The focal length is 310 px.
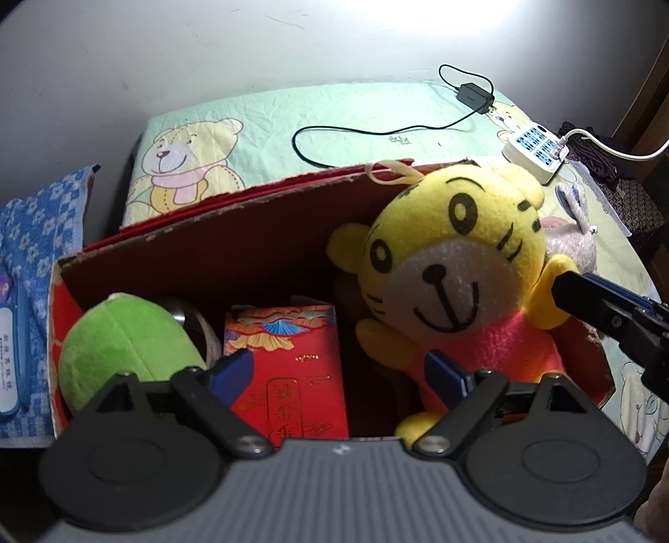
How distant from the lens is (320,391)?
0.192 meters

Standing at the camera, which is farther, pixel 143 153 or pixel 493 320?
pixel 143 153

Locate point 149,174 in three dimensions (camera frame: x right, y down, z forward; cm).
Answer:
(-26.1, -13.7, 33.8)

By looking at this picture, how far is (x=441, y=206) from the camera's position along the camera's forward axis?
0.157m

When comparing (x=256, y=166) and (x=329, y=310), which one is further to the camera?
(x=256, y=166)

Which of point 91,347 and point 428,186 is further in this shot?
point 428,186

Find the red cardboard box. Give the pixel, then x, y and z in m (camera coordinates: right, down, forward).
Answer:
(234, 255), at (-0.069, -0.014, 0.186)

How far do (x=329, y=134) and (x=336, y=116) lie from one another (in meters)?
0.053

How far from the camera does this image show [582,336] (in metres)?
0.147

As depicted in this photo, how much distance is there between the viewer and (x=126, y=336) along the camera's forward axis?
0.352ft

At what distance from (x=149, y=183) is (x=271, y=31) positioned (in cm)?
30.9

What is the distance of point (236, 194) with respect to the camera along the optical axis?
0.531ft

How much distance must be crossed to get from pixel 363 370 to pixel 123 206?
62.4 centimetres

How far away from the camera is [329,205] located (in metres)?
0.187

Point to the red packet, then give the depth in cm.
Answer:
(289, 368), 19.7 cm

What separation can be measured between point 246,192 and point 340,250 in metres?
0.077

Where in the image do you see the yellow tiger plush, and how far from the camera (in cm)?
(452, 267), 15.4 cm

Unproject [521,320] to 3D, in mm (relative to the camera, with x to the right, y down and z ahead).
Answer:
(98, 24, 153)

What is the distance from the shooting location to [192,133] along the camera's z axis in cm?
38.6

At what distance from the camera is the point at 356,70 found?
1.623 ft
